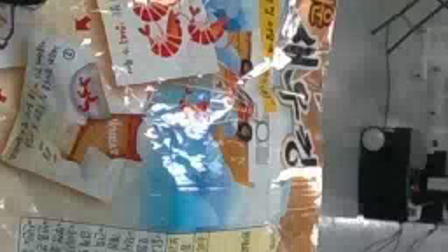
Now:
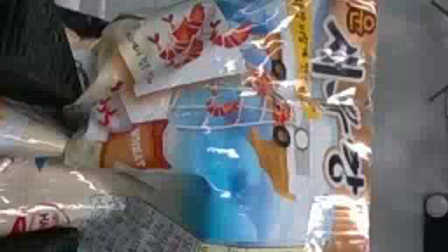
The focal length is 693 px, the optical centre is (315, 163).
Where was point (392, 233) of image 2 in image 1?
[330, 167]
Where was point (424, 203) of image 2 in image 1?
[361, 136]
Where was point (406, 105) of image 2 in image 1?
[348, 38]
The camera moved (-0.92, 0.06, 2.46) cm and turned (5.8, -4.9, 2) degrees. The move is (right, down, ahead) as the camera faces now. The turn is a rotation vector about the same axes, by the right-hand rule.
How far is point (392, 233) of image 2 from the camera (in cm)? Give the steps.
Match in image 1: (330, 167)
Lens distortion: small
Corrected for the turn = (330, 167) rotated by (-5.8, 4.9, -2) degrees = (391, 236)
Parallax in y = 236 − 233 = 3 px, too small to triangulate
Depth by eye ≈ 339.7 cm
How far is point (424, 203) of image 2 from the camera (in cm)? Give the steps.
Match in image 1: (361, 136)
Lens distortion: small
Corrected for the turn = (361, 136) rotated by (-5.8, 4.9, -2) degrees = (421, 204)
Parallax in x = 421 − 424 = -3 px, too small to triangulate
Depth by eye ≈ 377.5 cm
